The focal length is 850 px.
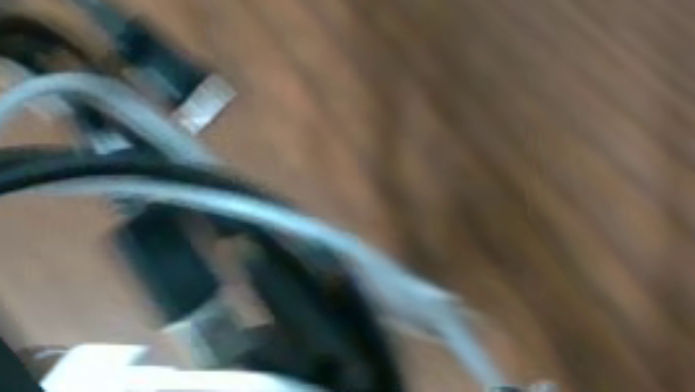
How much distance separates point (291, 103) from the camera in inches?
9.89

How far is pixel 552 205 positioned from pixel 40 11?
17.3cm

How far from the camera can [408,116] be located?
24.6 centimetres

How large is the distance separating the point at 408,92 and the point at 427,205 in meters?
0.034

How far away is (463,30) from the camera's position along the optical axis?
254mm

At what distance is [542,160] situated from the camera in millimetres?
238

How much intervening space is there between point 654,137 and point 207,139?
4.72 inches

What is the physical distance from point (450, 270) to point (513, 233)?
1.9cm

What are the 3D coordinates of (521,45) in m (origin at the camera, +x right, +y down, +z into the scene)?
(0.047, -0.042, 0.251)

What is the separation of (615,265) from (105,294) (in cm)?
13.5

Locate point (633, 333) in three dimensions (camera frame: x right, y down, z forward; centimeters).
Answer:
(6.7, 3.3, 22.1)

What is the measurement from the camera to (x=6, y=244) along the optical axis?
0.245m

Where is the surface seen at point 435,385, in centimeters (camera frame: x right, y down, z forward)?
(2.1, 4.7, 22.0)

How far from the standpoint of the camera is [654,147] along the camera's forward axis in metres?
0.237

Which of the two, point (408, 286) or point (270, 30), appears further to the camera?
point (270, 30)

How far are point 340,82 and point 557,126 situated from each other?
6.0cm

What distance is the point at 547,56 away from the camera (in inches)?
9.78

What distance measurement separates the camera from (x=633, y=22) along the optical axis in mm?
250

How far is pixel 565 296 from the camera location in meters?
0.225
